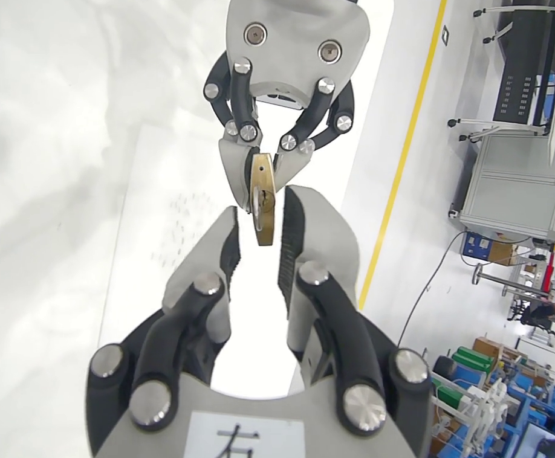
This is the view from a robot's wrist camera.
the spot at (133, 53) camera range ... 27.5 centimeters
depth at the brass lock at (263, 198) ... 14.1 centimeters
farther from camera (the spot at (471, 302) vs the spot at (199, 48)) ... the spot at (471, 302)
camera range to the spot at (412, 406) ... 6.9 centimeters
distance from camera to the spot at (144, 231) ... 33.0 centimeters
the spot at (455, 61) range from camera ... 237.1 centimeters
